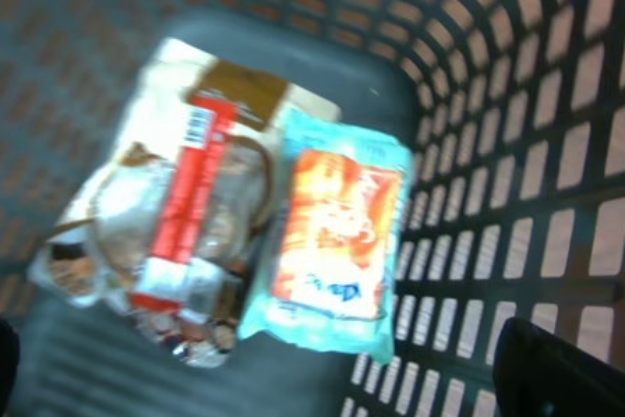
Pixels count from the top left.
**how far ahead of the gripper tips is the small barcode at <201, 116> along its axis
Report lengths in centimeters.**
25.4

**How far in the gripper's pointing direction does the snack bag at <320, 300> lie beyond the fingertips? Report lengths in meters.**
0.100

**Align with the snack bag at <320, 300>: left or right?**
right

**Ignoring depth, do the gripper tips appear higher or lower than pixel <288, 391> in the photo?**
higher

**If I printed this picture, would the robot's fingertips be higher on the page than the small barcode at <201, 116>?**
no

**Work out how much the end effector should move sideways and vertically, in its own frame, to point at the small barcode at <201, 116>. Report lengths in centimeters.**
3.4 to the left, then 3.2 down

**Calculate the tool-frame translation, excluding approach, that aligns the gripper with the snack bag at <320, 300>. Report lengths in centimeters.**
3.5 to the right, then 7.4 down

